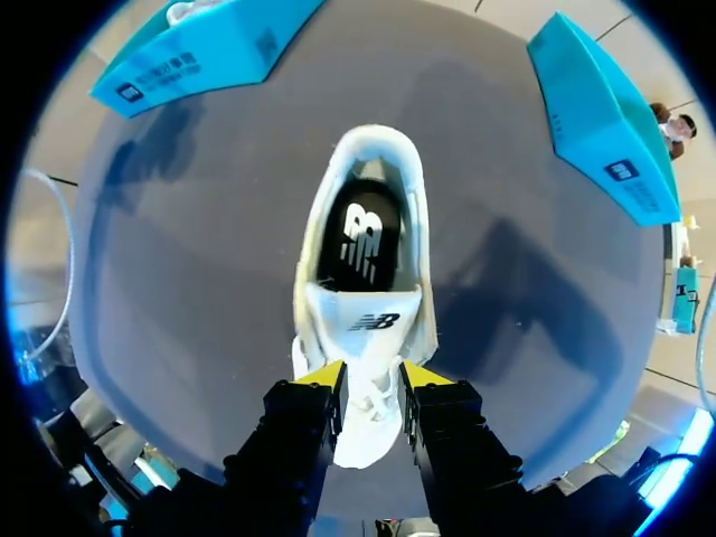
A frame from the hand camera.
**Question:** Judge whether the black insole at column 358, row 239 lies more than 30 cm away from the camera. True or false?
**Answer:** false

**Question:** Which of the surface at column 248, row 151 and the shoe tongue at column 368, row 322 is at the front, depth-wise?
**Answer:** the shoe tongue at column 368, row 322

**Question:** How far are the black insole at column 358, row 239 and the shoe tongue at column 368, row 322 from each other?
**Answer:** 7.6 cm

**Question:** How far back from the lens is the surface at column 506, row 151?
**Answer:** 22.5 cm

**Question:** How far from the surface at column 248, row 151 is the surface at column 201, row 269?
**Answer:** 13.9 cm

